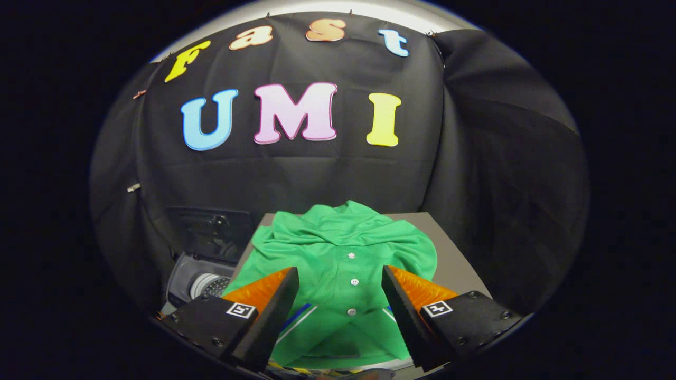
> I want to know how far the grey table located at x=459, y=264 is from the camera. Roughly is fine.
23cm
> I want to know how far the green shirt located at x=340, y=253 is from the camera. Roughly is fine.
23cm
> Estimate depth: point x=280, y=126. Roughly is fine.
64cm
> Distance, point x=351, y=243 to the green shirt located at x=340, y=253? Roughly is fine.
3cm
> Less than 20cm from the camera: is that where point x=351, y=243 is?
no
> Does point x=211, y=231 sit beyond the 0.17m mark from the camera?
yes
